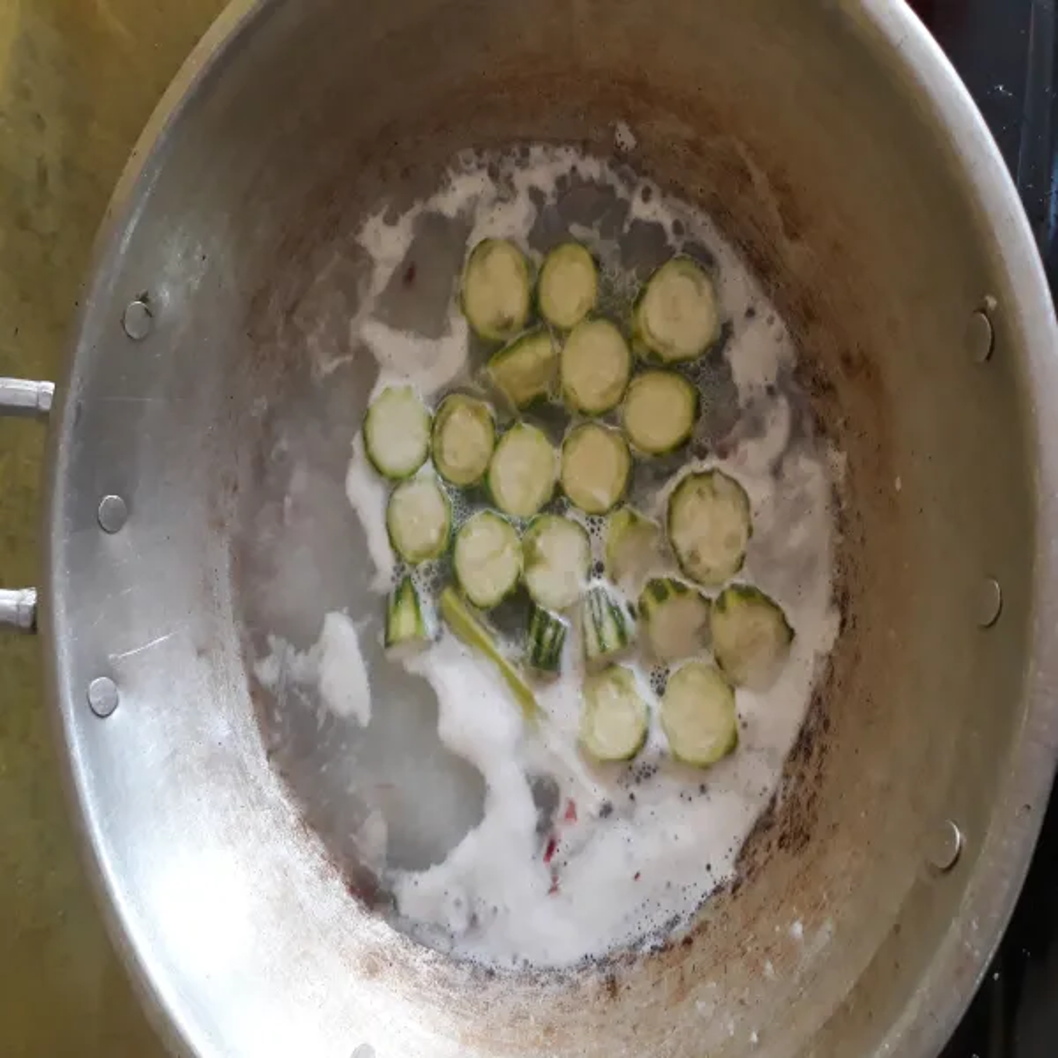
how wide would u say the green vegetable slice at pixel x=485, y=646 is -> About 0.7 centimetres
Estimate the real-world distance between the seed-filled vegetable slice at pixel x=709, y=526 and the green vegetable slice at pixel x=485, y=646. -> About 9.3 centimetres
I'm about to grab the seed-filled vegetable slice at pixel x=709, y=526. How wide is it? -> About 4.1 centimetres
